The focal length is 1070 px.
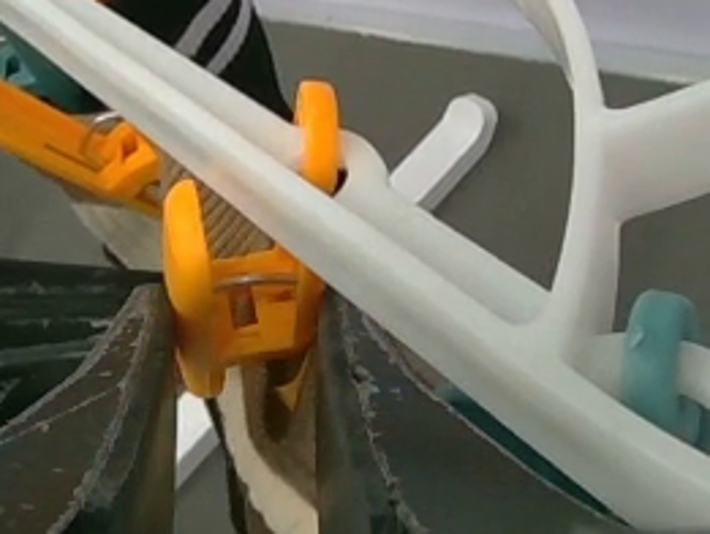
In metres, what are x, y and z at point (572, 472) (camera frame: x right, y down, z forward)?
(0.020, 0.019, 0.102)

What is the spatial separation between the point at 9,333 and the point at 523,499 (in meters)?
0.118

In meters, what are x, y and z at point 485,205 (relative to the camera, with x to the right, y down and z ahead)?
(0.080, -0.039, 0.669)

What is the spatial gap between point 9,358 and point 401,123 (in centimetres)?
56.1

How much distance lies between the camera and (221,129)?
12.5 centimetres

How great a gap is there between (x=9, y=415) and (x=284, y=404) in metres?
0.057

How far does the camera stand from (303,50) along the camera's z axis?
0.778m

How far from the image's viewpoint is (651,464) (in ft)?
0.322

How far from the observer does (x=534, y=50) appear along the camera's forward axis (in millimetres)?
724

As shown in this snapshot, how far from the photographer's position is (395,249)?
11.6 centimetres

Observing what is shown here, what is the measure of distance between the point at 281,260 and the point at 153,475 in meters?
0.037

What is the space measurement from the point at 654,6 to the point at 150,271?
56.2cm

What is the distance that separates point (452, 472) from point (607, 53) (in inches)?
26.03

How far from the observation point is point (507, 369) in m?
0.108

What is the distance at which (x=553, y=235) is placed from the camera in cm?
64.7

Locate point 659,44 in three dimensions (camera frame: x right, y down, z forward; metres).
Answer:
(0.199, -0.146, 0.702)

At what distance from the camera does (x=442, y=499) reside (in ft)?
0.268

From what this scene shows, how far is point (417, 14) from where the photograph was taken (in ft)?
2.526
